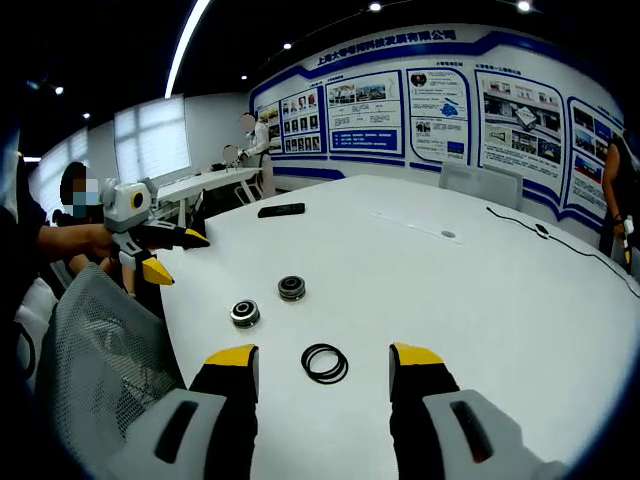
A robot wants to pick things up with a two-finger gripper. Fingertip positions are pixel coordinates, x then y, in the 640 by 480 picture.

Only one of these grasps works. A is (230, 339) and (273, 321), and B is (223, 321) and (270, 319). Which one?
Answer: B

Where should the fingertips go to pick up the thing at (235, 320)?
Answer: [[226, 324], [266, 309]]

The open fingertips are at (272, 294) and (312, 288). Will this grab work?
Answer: Yes

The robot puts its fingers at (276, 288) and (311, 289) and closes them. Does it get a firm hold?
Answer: Yes

